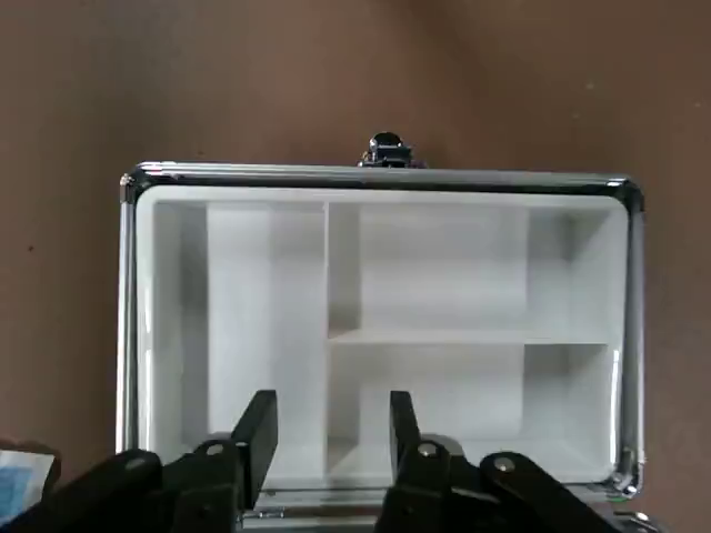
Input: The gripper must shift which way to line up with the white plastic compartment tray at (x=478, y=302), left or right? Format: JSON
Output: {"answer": "right"}
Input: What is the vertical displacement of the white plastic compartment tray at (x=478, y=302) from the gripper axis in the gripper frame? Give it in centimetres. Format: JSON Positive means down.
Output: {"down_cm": -2.5}
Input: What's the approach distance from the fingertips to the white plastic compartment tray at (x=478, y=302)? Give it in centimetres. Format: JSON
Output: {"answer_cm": 8.1}
